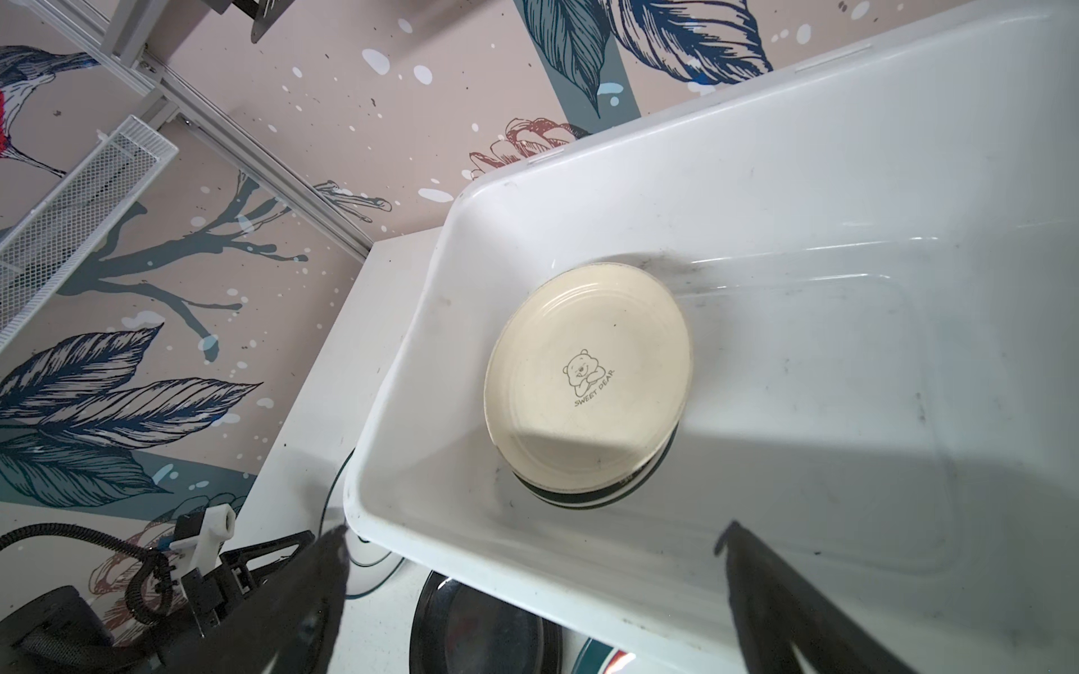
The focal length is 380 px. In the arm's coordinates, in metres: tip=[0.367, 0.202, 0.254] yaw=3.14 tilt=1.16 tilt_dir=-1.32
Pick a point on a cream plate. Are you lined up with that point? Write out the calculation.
Cream plate: pixel (589, 379)
Where the gripper would land, going straight down: (707, 593)
Error right in the picture ≈ -0.054 m
Error up in the picture ≈ 0.153 m
Picture right, in the arm's axes = (cos(yaw), sin(yaw)) = (cos(3.14), sin(3.14)) = (-1.000, 0.002)
Picture up, in the arm's axes = (-sin(yaw), cos(yaw)) = (-0.002, -1.000)
Move = error right * picture right + error up * picture up = -0.054 * (-1.000, 0.002) + 0.153 * (-0.002, -1.000) = (0.054, -0.153) m
Target = tip + move = (0.367, 0.202) + (0.054, -0.153) = (0.421, 0.049) m
Length of the move = sqrt(0.054^2 + (-0.153)^2) = 0.162 m
Lined up (within 0.02 m)? 0.162 >= 0.02, so no
